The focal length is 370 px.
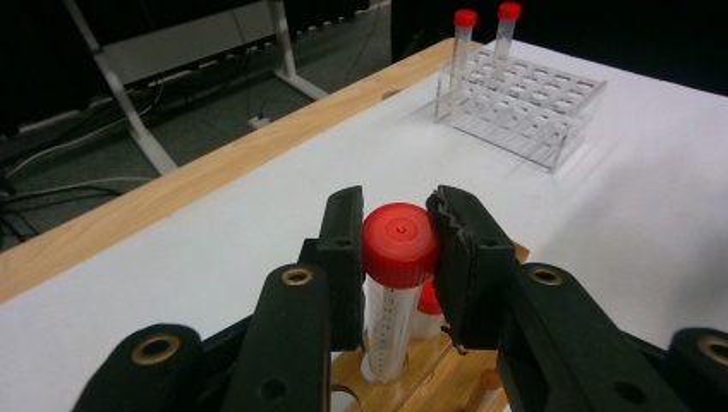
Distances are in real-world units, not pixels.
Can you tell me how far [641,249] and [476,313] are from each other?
12.62 inches

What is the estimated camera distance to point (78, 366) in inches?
10.39

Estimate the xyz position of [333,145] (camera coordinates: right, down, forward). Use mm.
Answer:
(-36, -73, 443)

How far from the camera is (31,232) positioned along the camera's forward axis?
121.7cm

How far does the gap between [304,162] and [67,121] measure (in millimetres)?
1866

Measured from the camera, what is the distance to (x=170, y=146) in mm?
1539

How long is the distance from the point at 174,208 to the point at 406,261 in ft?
1.28

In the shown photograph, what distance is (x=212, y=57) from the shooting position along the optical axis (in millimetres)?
2013

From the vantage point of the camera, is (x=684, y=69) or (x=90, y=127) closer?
(x=684, y=69)

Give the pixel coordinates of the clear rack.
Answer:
[519,103]

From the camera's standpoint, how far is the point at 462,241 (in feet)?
0.24

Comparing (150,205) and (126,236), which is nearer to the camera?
(126,236)

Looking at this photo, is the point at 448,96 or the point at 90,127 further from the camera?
the point at 90,127

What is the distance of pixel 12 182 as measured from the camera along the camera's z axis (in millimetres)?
1417

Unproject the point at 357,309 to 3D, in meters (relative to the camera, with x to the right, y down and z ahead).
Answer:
(-0.001, 0.021, 0.077)

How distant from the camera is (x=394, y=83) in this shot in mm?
587

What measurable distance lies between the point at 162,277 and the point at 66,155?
1.64 m

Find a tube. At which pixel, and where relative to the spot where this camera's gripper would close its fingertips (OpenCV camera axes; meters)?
[395, 290], offset (-0.002, 0.013, -0.025)

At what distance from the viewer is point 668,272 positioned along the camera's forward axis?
0.973ft
